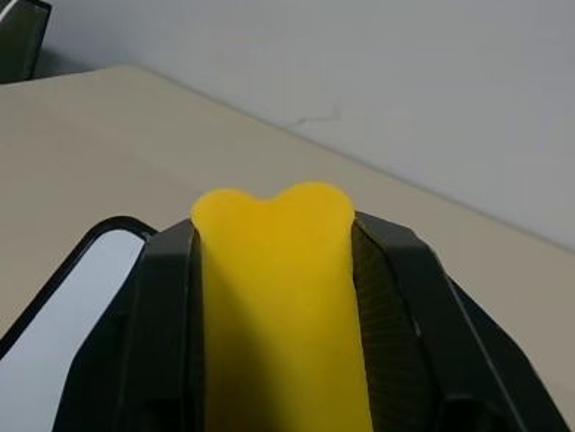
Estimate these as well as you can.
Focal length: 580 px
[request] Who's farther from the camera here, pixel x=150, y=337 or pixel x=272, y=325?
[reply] pixel x=272, y=325
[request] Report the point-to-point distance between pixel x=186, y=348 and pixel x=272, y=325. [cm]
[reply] 2.7
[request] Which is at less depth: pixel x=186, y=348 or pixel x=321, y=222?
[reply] pixel x=186, y=348
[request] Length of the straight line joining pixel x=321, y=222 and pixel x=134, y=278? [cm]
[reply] 3.3
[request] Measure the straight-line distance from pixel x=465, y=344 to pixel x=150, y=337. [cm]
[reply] 3.5
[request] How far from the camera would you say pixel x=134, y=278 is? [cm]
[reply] 7.8
